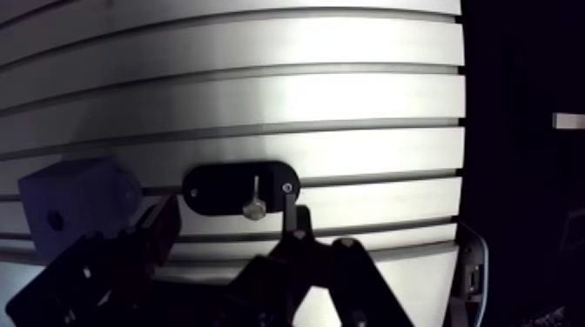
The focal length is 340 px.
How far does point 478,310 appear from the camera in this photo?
1.014 feet

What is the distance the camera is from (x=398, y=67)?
280 millimetres

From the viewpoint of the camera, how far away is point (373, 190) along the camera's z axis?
0.987 ft

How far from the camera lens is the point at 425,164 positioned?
0.295m

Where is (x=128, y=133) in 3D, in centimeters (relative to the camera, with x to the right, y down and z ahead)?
(-14.7, -3.6, 28.0)

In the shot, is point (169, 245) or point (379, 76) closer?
point (169, 245)

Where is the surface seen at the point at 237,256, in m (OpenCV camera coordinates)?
(-0.050, 0.081, 0.315)

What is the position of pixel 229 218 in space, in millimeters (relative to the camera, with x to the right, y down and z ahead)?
(-54, 42, 301)

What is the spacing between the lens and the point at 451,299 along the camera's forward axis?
335 millimetres

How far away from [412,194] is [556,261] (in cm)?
128.8

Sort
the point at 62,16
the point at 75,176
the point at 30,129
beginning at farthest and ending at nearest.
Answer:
the point at 30,129, the point at 62,16, the point at 75,176

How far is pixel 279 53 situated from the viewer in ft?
0.878

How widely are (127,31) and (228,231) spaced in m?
0.212

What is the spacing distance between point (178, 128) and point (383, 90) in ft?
0.598

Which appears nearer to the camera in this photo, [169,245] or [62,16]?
[169,245]

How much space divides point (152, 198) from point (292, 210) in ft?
0.639

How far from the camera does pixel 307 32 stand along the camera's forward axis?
264 millimetres

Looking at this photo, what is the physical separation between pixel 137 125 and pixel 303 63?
157 mm

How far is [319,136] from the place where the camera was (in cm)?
28.6

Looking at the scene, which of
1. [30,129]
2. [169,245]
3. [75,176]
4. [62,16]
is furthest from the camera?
[30,129]

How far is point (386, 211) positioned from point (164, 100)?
22.7 centimetres

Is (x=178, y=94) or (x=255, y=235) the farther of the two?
(x=255, y=235)

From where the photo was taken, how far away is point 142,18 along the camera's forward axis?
0.835 feet
